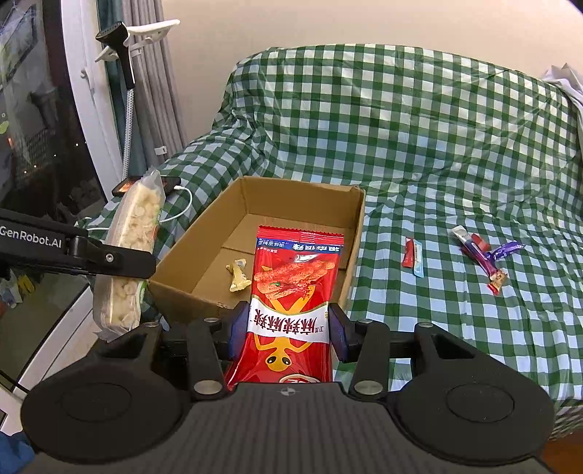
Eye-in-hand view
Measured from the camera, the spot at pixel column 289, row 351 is 5 inches away.
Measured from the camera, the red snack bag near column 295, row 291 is 6 inches away.
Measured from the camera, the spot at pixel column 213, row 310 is 13 inches away.
